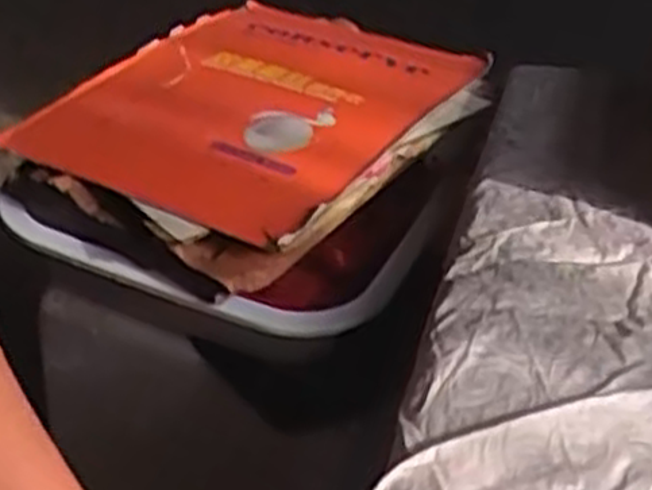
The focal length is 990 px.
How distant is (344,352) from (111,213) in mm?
177

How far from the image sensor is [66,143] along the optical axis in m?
0.71

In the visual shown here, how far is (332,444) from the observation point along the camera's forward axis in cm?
67.8

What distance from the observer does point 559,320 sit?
52.0 cm

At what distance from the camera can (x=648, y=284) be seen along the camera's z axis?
1.802 feet

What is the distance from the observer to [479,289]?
0.55 meters

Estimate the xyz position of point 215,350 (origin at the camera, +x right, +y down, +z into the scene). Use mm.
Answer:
(-77, 73, 684)

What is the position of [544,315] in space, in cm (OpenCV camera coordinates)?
(11.6, 3.7, 52.3)

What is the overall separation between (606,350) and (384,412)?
7.49 inches

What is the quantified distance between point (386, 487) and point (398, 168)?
31.7 centimetres

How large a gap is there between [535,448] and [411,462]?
0.06m

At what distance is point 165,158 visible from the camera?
2.235ft

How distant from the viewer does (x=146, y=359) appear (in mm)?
714

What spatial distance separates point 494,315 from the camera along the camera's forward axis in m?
0.53

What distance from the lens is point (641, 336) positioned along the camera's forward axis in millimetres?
514

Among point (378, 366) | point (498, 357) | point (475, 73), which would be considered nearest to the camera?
point (498, 357)

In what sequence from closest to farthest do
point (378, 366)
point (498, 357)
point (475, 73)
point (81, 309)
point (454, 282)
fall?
point (498, 357) < point (454, 282) < point (378, 366) < point (81, 309) < point (475, 73)

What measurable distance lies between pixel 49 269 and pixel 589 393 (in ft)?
1.38

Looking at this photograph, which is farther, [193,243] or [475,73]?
[475,73]

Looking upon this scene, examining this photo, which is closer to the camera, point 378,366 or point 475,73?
point 378,366

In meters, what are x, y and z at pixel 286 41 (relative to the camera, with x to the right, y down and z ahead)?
(-0.033, -0.171, 0.830)

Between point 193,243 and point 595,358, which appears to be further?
point 193,243

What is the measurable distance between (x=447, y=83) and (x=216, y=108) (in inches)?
7.82
